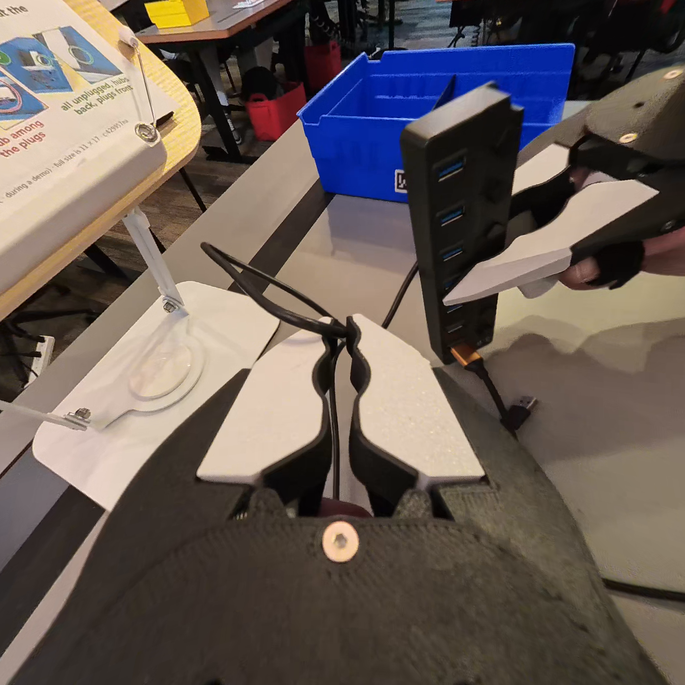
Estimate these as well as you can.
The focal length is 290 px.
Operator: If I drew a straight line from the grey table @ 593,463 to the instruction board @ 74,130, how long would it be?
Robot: 39.4 cm.
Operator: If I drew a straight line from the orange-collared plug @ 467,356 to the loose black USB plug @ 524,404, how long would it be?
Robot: 6.3 cm.
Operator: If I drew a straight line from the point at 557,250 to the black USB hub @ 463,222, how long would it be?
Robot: 4.9 cm.
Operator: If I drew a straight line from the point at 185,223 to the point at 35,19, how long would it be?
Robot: 201.0 cm.
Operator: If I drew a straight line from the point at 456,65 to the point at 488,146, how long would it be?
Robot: 42.9 cm.
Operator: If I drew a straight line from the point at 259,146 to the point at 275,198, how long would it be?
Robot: 242.3 cm.
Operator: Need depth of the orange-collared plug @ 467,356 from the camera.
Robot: 21.6 cm.
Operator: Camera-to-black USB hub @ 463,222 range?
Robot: 14.3 cm.
